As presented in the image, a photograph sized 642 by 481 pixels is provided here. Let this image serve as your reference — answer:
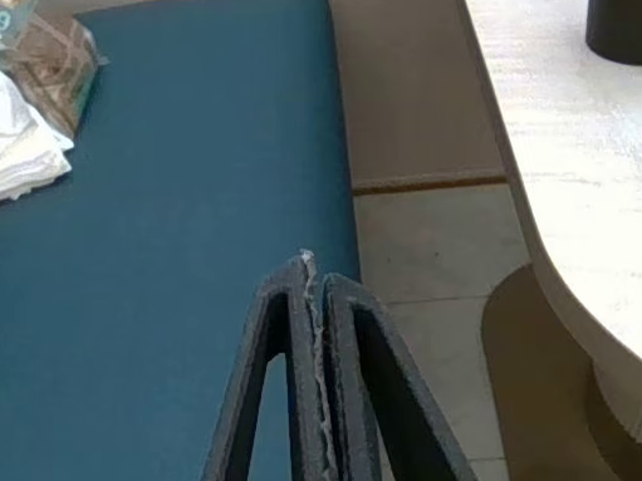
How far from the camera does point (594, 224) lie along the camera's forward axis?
38.4 centimetres

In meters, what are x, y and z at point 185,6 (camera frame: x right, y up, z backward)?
(-0.210, 0.355, -1.282)

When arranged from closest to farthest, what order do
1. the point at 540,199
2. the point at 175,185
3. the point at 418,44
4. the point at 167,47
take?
1. the point at 540,199
2. the point at 175,185
3. the point at 167,47
4. the point at 418,44

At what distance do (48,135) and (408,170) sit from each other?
2.804ft

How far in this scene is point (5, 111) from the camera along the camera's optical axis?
3.016ft

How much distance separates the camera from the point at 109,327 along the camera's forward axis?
0.72m

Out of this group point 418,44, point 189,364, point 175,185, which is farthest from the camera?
point 418,44

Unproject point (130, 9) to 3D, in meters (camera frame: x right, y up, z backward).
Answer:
(-0.300, 0.359, -1.298)

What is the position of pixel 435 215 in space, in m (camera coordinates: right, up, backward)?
(0.206, 0.043, -1.561)

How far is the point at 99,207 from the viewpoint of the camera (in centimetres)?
87.2

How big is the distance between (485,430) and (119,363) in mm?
661

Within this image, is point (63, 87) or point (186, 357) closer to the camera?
point (186, 357)

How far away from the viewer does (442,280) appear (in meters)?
1.43

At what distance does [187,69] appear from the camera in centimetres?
111.4

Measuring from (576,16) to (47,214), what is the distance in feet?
1.86

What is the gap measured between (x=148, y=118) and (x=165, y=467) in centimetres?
53.8

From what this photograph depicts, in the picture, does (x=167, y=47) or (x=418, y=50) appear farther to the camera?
(x=418, y=50)

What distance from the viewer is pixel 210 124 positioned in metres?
0.99

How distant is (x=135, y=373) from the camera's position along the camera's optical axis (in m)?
0.68

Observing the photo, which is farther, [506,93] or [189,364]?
[189,364]

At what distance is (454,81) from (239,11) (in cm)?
45.7

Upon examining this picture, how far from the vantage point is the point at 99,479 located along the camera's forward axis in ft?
1.95

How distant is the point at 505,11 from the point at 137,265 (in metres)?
0.41
